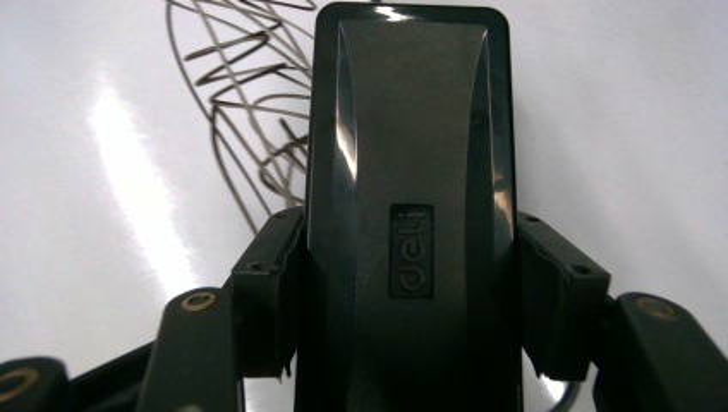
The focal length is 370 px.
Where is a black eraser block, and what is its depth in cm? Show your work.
Position in the image: (412, 213)
Edges: (306, 206), (514, 206)
Apparent span = 514 − 306 = 208 px
Actual span ≈ 4.3 cm
Distance = focal length × actual span / apparent span = 370 × 4.3 / 208 = 7.6 cm
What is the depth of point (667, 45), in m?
0.13
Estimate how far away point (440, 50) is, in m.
0.08
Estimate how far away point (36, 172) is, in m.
0.11
